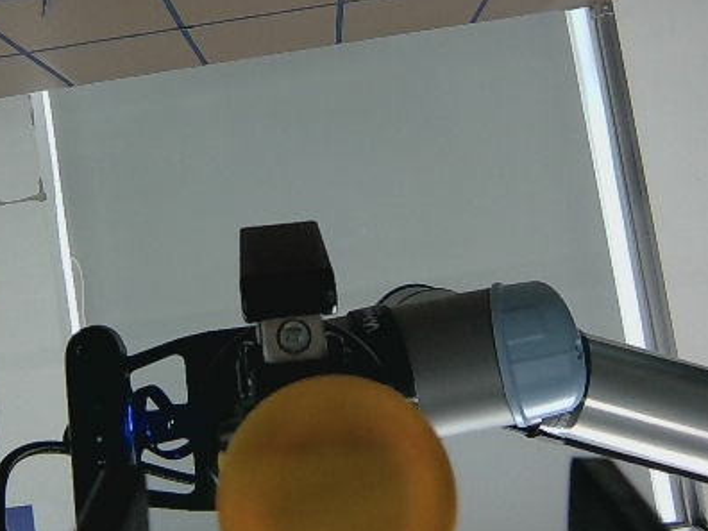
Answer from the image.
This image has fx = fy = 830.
Give the depth of the yellow button located at (337, 506) relative to the camera.
A. 2 cm B. 7 cm C. 14 cm D. 4 cm
C.
